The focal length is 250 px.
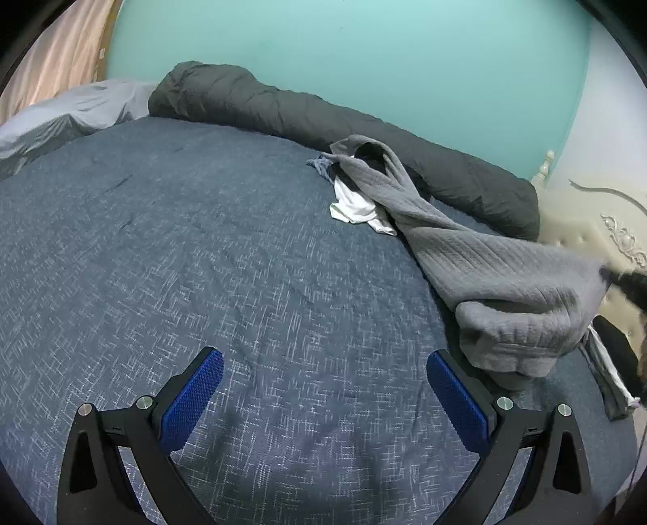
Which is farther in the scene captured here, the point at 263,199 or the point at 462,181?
the point at 462,181

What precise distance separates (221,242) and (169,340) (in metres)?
0.15

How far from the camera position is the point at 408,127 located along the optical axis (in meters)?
0.98

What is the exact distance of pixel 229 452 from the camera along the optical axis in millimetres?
138

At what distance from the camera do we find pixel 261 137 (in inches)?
28.13

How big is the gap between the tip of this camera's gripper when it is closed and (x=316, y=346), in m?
0.11

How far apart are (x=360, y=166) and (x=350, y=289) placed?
345mm

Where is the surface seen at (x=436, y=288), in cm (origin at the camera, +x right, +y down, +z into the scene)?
(17.7, 2.2, 36.9)

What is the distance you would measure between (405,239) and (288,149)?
1.564ft

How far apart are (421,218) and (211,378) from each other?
0.41 m

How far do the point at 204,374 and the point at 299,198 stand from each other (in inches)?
16.29

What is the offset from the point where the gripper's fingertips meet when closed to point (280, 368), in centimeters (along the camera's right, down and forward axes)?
(-3.8, 4.8, 7.7)

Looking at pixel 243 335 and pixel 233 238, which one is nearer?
pixel 243 335

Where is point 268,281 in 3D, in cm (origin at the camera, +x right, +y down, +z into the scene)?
(-6.3, 0.8, 27.6)

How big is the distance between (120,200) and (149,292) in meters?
0.21

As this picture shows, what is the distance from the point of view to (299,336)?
23.8 centimetres

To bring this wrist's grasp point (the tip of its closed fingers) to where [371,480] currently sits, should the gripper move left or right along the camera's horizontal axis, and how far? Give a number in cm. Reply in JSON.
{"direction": "right", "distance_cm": 3.8}

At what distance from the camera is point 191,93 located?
0.62 metres

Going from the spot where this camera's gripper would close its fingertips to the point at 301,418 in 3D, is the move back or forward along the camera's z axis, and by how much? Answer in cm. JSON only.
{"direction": "forward", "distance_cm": 4.9}

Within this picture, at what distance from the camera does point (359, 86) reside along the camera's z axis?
882mm

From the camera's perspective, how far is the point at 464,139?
0.97 m

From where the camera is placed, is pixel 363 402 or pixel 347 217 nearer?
pixel 363 402

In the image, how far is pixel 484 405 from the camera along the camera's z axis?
2.48 inches

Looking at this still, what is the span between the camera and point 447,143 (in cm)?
100.2

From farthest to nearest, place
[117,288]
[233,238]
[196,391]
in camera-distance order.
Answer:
[233,238], [117,288], [196,391]

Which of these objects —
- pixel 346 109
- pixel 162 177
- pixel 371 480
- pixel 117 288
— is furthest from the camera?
pixel 346 109

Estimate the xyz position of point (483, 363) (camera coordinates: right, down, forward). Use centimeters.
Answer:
(19.4, 10.9, 24.6)
